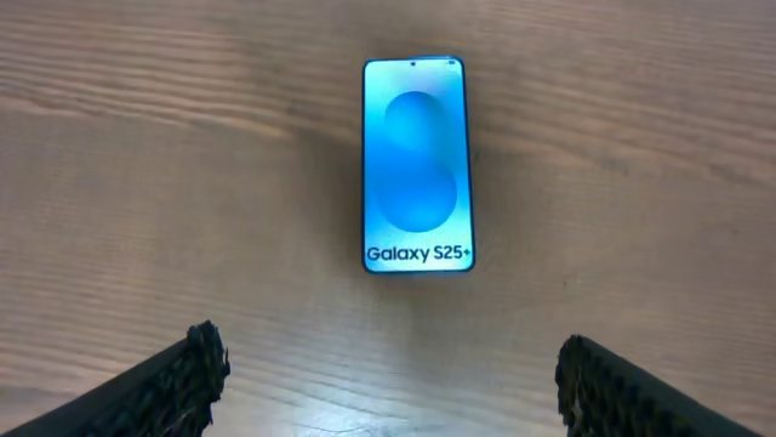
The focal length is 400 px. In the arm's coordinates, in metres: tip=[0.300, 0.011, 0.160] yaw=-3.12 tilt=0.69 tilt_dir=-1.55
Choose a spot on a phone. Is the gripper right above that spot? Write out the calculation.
Phone: at (416, 171)
Spot straight below the gripper: (388, 329)
Offset right in the picture ≈ 0.018 m
Offset up in the picture ≈ 0.105 m
Picture right, in the arm's axes = (cos(yaw), sin(yaw)) = (cos(-3.12), sin(-3.12)) = (-1.000, -0.022)
Picture up, in the arm's axes = (-sin(yaw), cos(yaw)) = (0.022, -1.000)
Move = offset right × picture right + offset up × picture up = 0.018 × (-1.000, -0.022) + 0.105 × (0.022, -1.000) = (-0.016, -0.105) m
Goal = tip + move = (0.300, 0.011) + (-0.016, -0.105) = (0.284, -0.094) m
Length of the move = √((-0.016)² + (-0.105)²) = 0.106 m
Lined up (within 0.02 m)? 0.106 ≥ 0.02, so no
